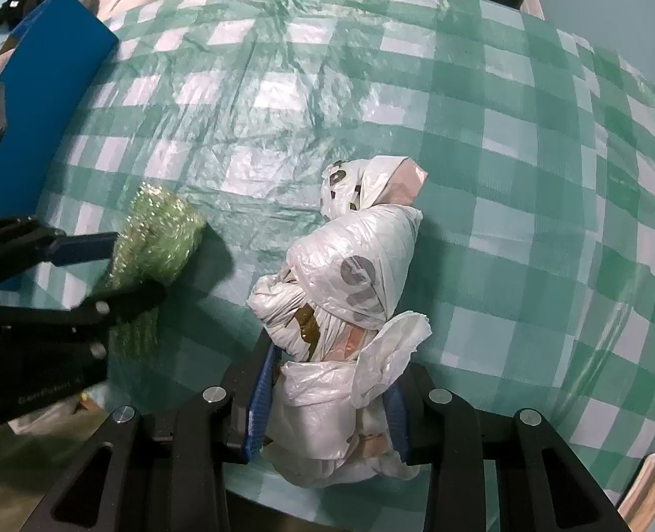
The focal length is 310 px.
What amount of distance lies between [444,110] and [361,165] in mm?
84

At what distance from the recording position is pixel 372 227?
9.8 cm

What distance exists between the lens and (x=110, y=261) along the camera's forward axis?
159mm

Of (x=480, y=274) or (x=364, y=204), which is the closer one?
(x=364, y=204)

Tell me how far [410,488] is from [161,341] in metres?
0.170

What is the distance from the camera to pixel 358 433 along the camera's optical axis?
9.8 cm

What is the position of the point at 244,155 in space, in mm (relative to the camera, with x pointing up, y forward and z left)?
(65, 171, 49)

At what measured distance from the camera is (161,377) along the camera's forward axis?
166 mm

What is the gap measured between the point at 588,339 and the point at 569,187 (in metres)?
0.089

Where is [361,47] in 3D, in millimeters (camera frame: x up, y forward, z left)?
(144, 166, -23)

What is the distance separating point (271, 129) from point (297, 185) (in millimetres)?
42

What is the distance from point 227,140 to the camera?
17.4cm

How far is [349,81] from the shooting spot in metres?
0.165

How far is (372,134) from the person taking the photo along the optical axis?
0.522ft

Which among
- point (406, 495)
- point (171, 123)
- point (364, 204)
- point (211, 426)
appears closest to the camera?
point (211, 426)

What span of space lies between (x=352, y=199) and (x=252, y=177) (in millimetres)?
82

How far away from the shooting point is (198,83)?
0.185m

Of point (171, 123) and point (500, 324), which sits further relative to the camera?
point (171, 123)

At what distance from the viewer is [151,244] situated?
0.153 meters

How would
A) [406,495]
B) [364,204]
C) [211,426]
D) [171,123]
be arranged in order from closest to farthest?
[211,426], [364,204], [406,495], [171,123]

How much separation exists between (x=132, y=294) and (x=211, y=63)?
176 millimetres

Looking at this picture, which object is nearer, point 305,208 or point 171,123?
point 305,208

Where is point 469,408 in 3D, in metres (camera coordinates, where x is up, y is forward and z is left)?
(-0.039, 0.071, -0.038)
